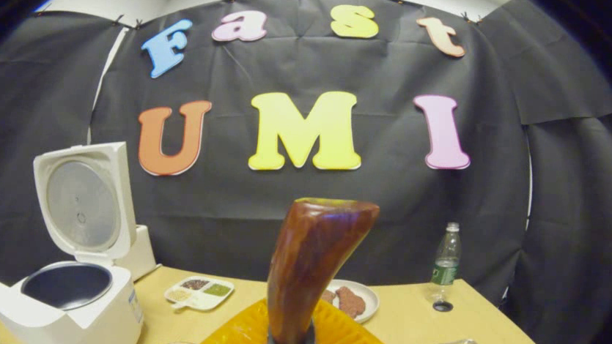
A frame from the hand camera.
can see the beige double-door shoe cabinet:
No
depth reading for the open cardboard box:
Not in frame
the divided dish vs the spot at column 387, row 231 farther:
The spot at column 387, row 231
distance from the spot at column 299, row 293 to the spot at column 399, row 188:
69cm
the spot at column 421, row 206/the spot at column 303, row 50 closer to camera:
The spot at column 421, row 206
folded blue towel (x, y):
Not visible
